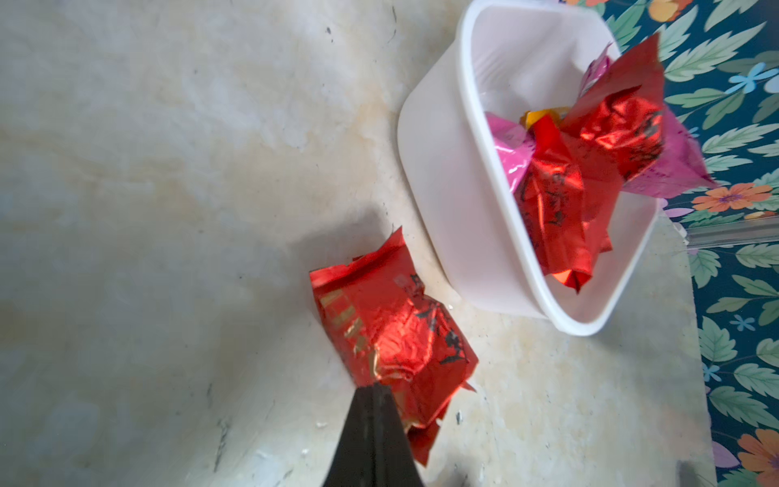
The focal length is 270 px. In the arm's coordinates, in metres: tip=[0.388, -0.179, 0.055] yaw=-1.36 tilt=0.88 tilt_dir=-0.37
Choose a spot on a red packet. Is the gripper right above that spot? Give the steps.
Red packet: pixel (393, 332)
Going straight down, the gripper lands at: (330, 375)
Error right in the image ≈ 0.011 m
Error up in the image ≈ 0.020 m
Image right, in the arm's axes = (cos(yaw), sin(yaw)) = (cos(-1.36), sin(-1.36)) = (0.209, -0.978)
Image up, in the arm's axes = (-sin(yaw), cos(yaw)) = (0.978, 0.209)
Move = error right * image right + error up * image up = 0.011 * (0.209, -0.978) + 0.020 * (0.978, 0.209) = (0.022, -0.007) m
Target = tip + move = (0.388, -0.179) + (0.022, -0.007) = (0.410, -0.186) m
Length of the move = sqrt(0.022^2 + (-0.007)^2) = 0.023 m
Lined up (within 0.02 m)? 0.023 >= 0.02, so no
